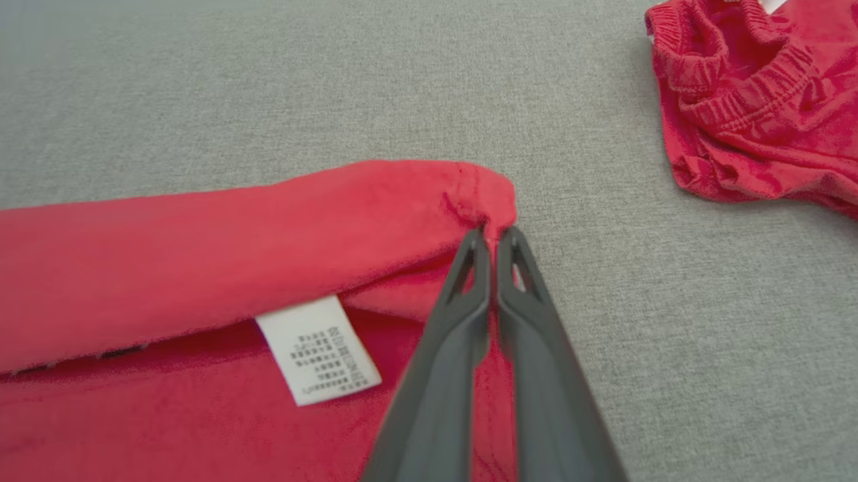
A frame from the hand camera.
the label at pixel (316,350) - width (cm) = 2.3
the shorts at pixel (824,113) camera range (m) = 0.175
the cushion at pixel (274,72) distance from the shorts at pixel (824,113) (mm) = 280
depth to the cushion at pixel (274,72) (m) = 0.246
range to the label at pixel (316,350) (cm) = 11.4
